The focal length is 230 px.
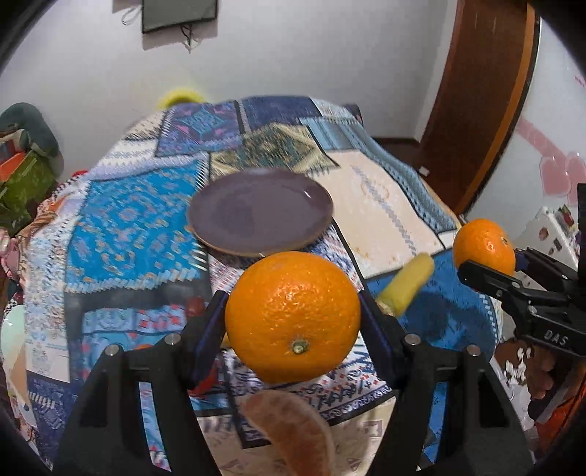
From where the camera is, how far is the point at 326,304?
8.8 centimetres

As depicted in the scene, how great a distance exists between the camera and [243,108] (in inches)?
21.31

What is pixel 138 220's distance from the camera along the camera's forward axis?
0.267 meters

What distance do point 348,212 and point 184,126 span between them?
42.3 centimetres

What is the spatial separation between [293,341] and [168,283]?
0.638 feet

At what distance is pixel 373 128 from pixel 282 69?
0.959 metres

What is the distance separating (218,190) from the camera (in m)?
0.321

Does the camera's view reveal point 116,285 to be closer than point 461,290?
Yes

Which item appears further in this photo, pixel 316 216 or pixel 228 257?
pixel 316 216

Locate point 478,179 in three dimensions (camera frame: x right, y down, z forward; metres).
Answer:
(1.025, -0.314, 0.912)

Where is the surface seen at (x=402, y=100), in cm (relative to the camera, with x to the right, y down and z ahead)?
(93.8, -116.9, 152.1)

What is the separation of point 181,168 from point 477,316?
1.802 ft

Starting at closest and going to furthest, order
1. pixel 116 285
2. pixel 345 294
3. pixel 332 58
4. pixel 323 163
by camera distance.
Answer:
pixel 345 294 → pixel 116 285 → pixel 323 163 → pixel 332 58

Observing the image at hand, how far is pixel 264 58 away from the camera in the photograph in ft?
3.237

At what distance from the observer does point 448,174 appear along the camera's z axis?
164.0cm

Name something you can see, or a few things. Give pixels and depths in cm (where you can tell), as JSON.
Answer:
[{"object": "peeled orange segment", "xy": [293, 431]}, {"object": "wooden door", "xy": [487, 91]}, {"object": "table", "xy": [385, 204], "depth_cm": 34.2}, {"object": "empty purple plate", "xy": [260, 212], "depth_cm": 30.2}]

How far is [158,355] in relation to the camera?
6.0 centimetres

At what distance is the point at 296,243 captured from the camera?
0.244 metres
